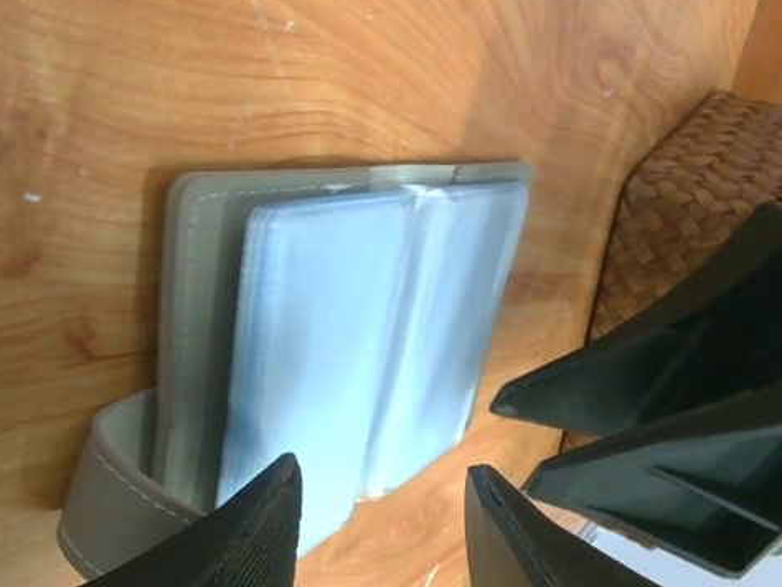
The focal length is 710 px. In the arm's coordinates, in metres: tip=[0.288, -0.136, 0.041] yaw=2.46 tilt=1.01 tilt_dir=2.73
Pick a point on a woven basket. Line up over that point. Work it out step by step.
Woven basket: pixel (734, 162)
Where the gripper would land: (287, 426)
Offset right in the picture ≈ 0.326 m
Offset up in the picture ≈ -0.026 m (measured parallel to the ground, though from here the point appears above the landing spot)
Picture right, in the arm's axes = (cos(yaw), sin(yaw)) = (cos(2.46), sin(2.46)) = (-0.777, 0.630)
Picture up, in the arm's axes = (-sin(yaw), cos(yaw)) = (-0.630, -0.777)
Move = offset right * picture right + offset up * picture up = 0.326 * (-0.777, 0.630) + (-0.026) * (-0.630, -0.777) = (-0.237, 0.226) m
New position = tip + move = (0.288, -0.136) + (-0.237, 0.226) = (0.051, 0.090) m
Distance to move = sqrt((-0.237)^2 + 0.226^2) = 0.327 m
Already lined up (within 0.02 m)? 0.327 >= 0.02, so no
